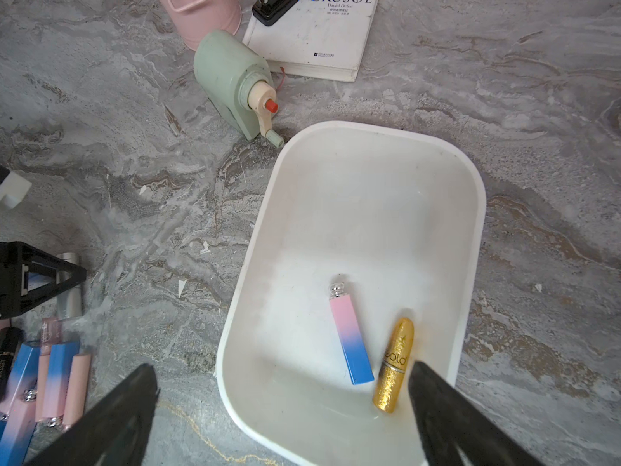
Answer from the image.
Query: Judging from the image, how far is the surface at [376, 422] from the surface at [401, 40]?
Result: Around 38.2 cm.
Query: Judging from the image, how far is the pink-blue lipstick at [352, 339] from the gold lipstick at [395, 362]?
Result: Around 3.9 cm.
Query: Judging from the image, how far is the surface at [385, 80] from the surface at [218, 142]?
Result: Around 21.1 cm.
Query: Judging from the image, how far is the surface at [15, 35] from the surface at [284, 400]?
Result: Around 72.0 cm.
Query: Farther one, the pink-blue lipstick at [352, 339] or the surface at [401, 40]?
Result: The surface at [401, 40] is more distant.
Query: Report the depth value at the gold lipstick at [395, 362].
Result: The depth is 23.8 cm.
